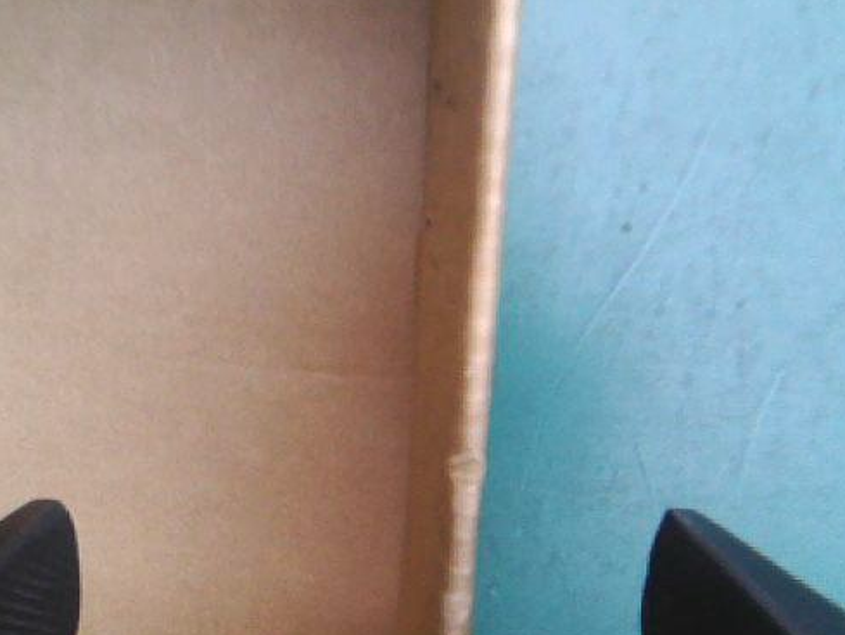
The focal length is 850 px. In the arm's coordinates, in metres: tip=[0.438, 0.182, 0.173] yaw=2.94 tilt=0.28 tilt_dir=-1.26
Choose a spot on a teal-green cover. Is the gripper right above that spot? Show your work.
Teal-green cover: pixel (704, 327)
Going straight down, the gripper lands at: (408, 434)
Gap right in the image ≈ 0.067 m
Gap up in the image ≈ 0.028 m
Image right, in the arm's axes = (cos(yaw), sin(yaw)) = (cos(2.94), sin(2.94)) = (-0.980, 0.200)
Image up, in the arm's axes = (-sin(yaw), cos(yaw)) = (-0.200, -0.980)
Move = gap right * image right + gap up * image up = 0.067 * (-0.980, 0.200) + 0.028 * (-0.200, -0.980) = (-0.071, -0.014) m
Target = tip + move = (0.438, 0.182) + (-0.071, -0.014) = (0.367, 0.168) m
Length of the move = sqrt((-0.071)^2 + (-0.014)^2) = 0.072 m
Lined up (within 0.02 m)? 0.072 >= 0.02, so no
